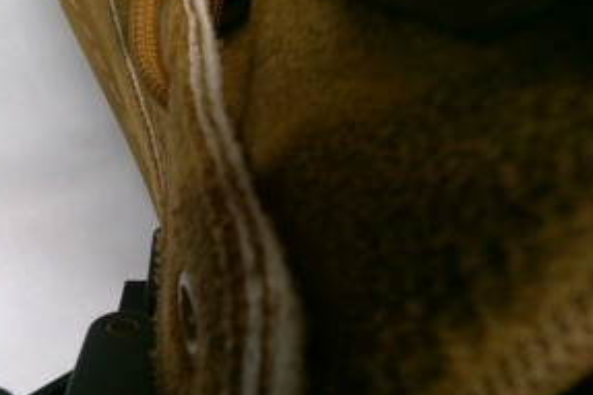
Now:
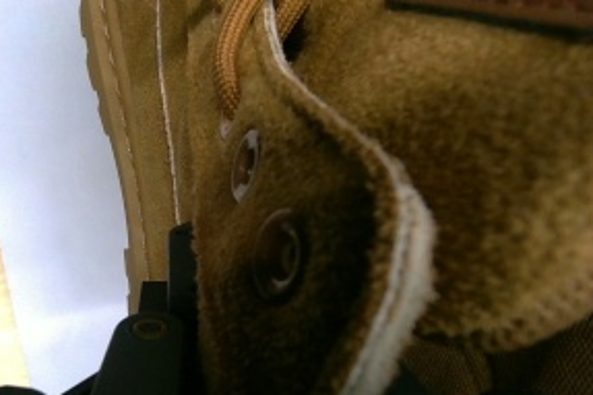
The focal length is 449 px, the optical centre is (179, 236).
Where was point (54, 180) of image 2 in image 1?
out of view
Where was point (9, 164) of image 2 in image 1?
out of view
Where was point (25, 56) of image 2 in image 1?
out of view
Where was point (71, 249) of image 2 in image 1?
out of view
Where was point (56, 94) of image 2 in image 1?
out of view
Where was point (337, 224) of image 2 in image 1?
on the gripper
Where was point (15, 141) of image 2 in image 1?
out of view
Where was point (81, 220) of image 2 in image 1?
out of view
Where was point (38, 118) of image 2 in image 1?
out of view
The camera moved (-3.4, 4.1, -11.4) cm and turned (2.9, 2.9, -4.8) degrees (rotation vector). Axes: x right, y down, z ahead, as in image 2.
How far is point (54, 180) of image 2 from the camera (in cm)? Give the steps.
Same point in image 1: out of view, so can't triangulate
Depth by eye ≈ 28.6 cm
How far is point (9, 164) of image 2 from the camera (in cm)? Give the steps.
Same point in image 1: out of view, so can't triangulate
Depth by eye ≈ 28.2 cm
